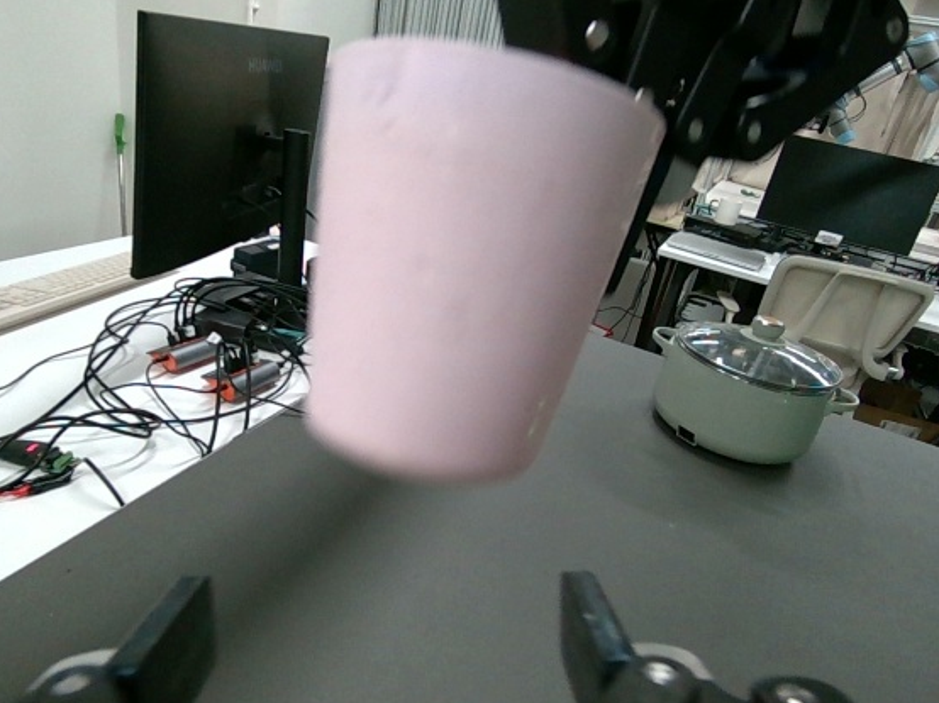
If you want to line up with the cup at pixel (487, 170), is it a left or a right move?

The answer is right.

